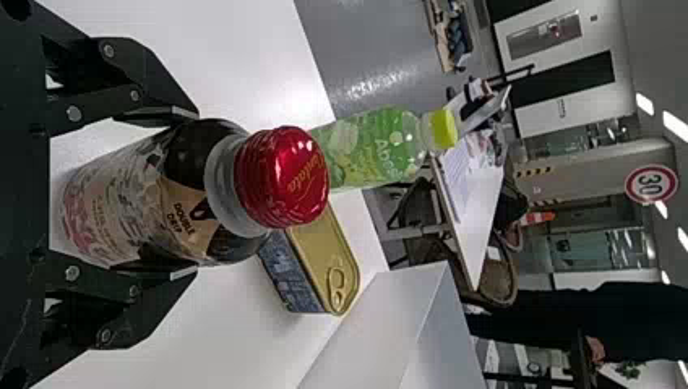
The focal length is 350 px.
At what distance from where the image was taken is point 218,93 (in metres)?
0.274

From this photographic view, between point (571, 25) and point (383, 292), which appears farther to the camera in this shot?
point (571, 25)

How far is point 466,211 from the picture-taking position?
1.240 meters

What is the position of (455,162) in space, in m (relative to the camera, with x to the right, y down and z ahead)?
(0.378, -0.104, 1.198)

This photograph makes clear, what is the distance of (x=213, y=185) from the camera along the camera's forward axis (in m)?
0.122

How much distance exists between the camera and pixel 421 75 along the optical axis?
144.30 inches

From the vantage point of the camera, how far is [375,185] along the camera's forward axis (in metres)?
0.290

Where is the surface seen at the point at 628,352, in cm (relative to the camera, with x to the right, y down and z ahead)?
(134.3, 75.5, 164.3)

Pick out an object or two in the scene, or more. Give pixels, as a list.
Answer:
- dark bottle [184,208]

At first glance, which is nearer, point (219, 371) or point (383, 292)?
point (219, 371)

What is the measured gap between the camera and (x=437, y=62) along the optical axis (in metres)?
4.184

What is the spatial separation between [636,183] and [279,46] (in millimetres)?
4973

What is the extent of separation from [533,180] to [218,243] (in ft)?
25.264

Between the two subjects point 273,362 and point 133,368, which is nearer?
point 133,368

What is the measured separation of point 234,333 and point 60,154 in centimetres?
15.2

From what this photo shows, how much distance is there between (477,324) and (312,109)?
2.162 metres

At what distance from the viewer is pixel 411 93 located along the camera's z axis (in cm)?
336.8

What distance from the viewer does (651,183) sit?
3897 mm
